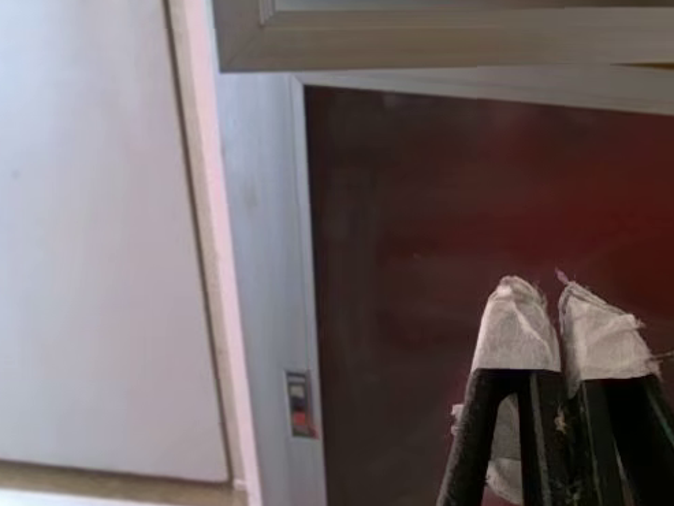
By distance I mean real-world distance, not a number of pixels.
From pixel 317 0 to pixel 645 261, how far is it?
1.235ft

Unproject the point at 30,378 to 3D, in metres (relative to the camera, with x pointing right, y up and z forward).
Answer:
(-0.415, -0.177, 1.280)

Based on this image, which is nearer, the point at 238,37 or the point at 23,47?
the point at 238,37

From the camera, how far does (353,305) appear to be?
2.702 feet

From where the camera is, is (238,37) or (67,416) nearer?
(238,37)

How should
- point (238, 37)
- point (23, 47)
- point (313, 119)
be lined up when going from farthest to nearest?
point (23, 47), point (313, 119), point (238, 37)

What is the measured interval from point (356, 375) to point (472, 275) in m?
0.166

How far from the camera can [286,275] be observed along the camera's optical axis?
82.2 centimetres

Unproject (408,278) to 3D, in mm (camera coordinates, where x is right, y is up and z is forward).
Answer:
(65, -25, 795)

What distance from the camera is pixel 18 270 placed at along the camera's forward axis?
1.179 m

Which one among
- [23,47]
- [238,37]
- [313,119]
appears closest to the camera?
[238,37]

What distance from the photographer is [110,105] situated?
1.032m

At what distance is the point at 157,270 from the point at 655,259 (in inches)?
24.92

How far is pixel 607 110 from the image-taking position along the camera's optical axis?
675mm

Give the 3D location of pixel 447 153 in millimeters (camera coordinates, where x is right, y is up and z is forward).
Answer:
(91, 79, 726)

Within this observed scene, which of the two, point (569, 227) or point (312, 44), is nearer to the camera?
point (312, 44)

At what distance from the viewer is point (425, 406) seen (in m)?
0.871

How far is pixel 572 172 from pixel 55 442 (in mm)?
933

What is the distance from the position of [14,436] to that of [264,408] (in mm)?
601

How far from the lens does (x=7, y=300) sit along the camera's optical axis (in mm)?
1211

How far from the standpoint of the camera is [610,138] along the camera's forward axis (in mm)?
689

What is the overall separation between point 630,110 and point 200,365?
71.9 centimetres

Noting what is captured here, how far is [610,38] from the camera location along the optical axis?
1.787ft
